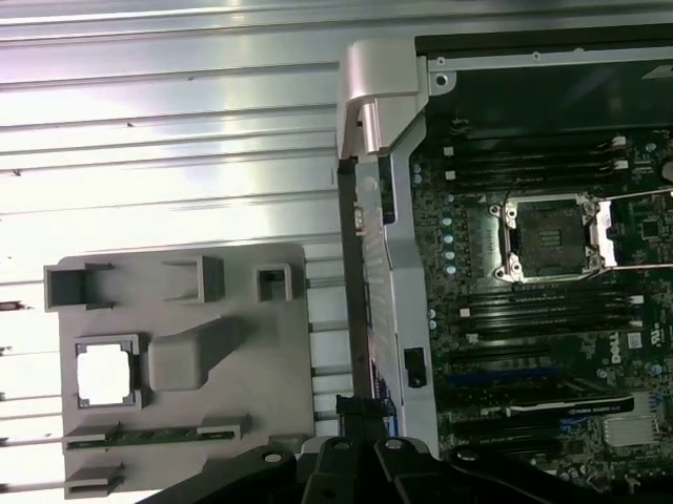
### Distance, the surface at <454, 143> to the surface at <110, 426> in inches? Roughly is fine. Spell it out.
fifteen inches

### Let me know the depth of the surface at <559, 267>. (in inches) Roughly is fine. Spell it out.
fourteen inches

### Using depth, how far is the surface at <559, 267> from the surface at <1, 378> in inches? Roughly is fine. Spell it out.
twenty inches

### How far is the surface at <7, 174> away from the surface at <233, 435> in inches? Roughly is fine. Spell it out.
twelve inches

### How far into the scene is the surface at <454, 143>, counting from the camera in inches? Roughly is fine. Spell it out.
fourteen inches

### Camera distance of the surface at <233, 435> in inches? Roughly is fine. Spell it out.
thirteen inches

